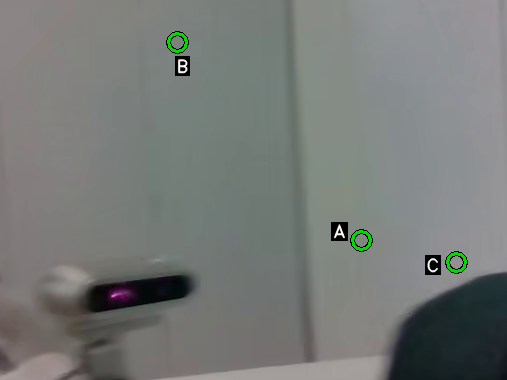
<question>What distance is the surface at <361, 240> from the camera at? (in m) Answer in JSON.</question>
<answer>{"estimate_m": 1.03}</answer>
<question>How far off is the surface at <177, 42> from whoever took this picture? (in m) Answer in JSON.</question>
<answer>{"estimate_m": 1.27}</answer>
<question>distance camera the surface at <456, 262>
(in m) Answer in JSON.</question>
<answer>{"estimate_m": 0.75}</answer>
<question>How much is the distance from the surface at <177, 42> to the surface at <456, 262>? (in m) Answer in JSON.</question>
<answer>{"estimate_m": 0.80}</answer>
